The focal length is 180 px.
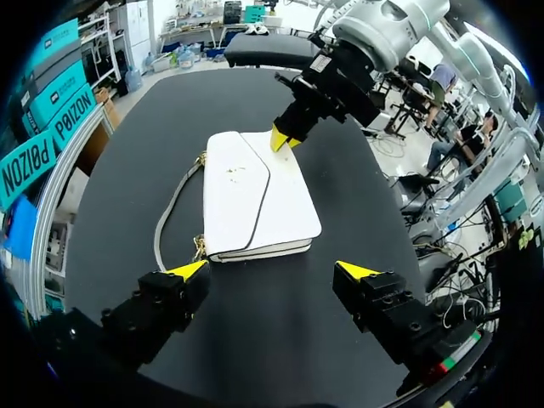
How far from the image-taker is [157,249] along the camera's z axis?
0.707ft

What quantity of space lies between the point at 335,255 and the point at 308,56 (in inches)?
45.05

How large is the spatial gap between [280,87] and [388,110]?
122.63 inches

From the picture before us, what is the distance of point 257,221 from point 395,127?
2870 mm

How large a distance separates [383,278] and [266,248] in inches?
5.45

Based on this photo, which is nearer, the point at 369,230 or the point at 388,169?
the point at 369,230

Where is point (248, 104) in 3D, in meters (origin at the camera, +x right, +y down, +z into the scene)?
(-0.059, -0.250, 0.412)

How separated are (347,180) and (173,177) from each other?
0.315 metres

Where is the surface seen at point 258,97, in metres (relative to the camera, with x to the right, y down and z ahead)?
(-0.035, -0.292, 0.439)

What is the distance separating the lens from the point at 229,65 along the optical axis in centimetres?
85.4

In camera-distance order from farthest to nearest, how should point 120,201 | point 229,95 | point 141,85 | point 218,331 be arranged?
1. point 141,85
2. point 229,95
3. point 120,201
4. point 218,331

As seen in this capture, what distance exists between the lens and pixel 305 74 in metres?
0.184

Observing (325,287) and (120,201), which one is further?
(120,201)

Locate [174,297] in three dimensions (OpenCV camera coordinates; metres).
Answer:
(-0.043, 0.042, 0.063)

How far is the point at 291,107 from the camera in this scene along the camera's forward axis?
0.722 feet

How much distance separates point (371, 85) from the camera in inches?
6.81

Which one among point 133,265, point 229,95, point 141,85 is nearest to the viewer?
point 133,265

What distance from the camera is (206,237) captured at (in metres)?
0.188

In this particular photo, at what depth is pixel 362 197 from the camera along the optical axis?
299 millimetres

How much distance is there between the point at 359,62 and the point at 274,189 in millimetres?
199

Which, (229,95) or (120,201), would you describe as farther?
(229,95)

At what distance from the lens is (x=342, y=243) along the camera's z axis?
25.2 centimetres

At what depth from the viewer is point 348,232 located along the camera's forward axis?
0.859ft
